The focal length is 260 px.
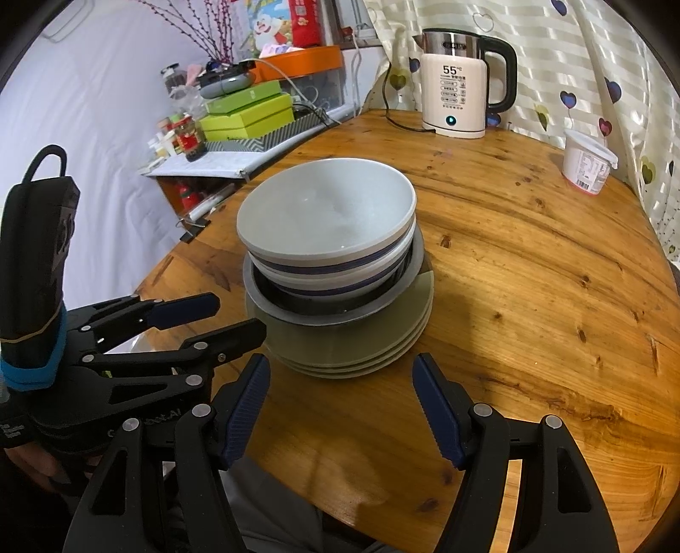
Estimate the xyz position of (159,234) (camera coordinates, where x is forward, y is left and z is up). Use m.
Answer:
(0.962, 0.814, 0.245)

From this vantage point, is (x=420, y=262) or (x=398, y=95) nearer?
(x=420, y=262)

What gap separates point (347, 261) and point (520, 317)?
0.168 meters

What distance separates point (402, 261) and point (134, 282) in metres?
1.253

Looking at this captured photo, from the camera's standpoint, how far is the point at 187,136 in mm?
549

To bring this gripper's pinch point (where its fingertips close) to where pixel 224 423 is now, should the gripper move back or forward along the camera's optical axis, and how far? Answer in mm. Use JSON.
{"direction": "back", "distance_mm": 62}

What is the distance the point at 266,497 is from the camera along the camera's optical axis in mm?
229

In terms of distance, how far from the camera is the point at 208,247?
314 mm

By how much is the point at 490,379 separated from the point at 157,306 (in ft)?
0.793

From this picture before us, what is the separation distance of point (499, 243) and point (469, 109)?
33.7 cm

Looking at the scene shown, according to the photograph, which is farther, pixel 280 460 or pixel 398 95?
pixel 398 95

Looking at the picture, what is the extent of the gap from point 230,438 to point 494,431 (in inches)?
3.14

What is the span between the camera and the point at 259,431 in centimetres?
16.6

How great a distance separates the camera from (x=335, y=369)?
163 mm

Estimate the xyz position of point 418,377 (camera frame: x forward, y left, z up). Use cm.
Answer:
(10.9, -3.6, -4.0)

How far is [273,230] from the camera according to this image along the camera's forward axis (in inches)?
6.51

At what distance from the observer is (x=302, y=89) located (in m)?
0.563

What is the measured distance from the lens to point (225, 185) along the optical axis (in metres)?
0.959

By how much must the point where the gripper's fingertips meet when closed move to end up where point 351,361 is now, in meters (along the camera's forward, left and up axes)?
(0.028, -0.006, -0.008)

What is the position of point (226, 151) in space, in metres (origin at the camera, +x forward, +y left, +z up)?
(0.577, 0.300, 0.364)

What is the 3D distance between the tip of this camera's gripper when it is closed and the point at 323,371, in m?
0.042

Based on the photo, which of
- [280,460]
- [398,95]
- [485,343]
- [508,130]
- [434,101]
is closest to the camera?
[280,460]

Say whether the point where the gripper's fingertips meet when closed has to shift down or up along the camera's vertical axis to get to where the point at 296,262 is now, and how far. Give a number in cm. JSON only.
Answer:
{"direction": "up", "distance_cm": 4.9}

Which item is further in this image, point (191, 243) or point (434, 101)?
point (434, 101)

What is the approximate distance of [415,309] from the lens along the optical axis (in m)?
0.172

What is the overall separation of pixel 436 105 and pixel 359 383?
1.687 feet

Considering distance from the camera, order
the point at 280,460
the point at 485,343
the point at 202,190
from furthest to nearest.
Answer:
the point at 202,190
the point at 485,343
the point at 280,460
